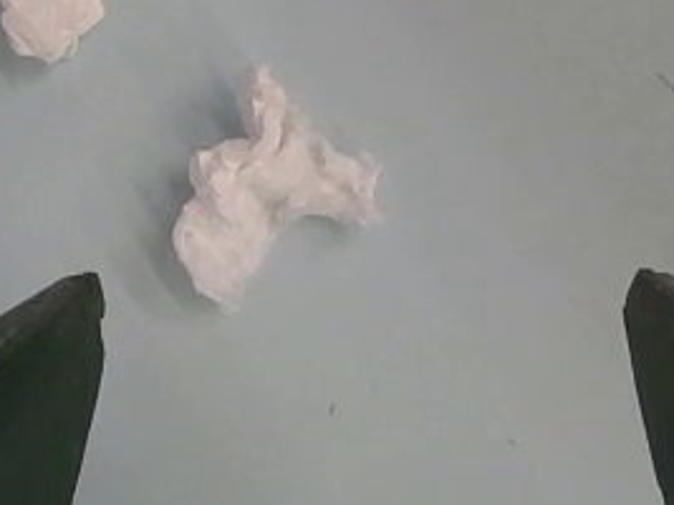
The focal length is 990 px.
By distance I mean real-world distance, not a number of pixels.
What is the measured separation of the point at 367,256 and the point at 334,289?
0.01 m

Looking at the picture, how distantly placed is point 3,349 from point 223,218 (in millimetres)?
195

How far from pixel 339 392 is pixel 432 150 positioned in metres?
0.08

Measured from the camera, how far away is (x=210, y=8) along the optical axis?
0.33 meters

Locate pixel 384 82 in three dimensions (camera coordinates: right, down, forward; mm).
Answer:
(16, -57, 325)

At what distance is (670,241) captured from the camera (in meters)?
0.31

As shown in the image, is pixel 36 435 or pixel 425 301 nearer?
pixel 36 435

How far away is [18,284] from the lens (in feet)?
1.06

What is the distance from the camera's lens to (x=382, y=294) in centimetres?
31.4

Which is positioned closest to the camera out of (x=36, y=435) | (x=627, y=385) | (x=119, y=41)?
(x=36, y=435)

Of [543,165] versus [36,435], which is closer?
[36,435]

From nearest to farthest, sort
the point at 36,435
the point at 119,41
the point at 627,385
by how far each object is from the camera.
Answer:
the point at 36,435, the point at 627,385, the point at 119,41

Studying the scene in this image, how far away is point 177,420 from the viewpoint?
0.31 meters

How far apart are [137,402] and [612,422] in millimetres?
146

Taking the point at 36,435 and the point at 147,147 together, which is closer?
the point at 36,435

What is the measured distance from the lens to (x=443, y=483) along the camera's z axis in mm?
304

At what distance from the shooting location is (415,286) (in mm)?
314

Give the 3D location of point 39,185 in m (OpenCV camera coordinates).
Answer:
(-0.098, -0.022, 0.328)

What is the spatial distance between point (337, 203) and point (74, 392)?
184mm

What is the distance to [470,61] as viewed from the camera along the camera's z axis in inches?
12.77

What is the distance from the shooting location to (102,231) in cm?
32.4

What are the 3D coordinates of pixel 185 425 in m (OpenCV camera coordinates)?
(-0.047, 0.053, 0.312)

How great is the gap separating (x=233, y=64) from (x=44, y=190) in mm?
75
